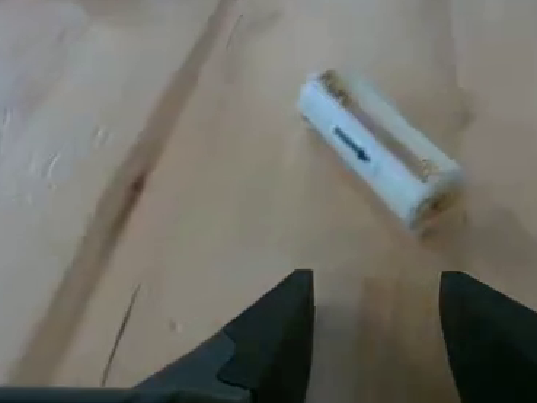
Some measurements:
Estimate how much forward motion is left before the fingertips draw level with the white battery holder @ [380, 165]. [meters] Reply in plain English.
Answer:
Looking down the gripper's axis, the fingertips are behind the white battery holder by 0.020 m.
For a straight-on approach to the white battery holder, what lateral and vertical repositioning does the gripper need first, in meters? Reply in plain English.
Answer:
Pointing the fingers straight at the white battery holder calls for a shift of 0.002 m to the right and 0.025 m up.
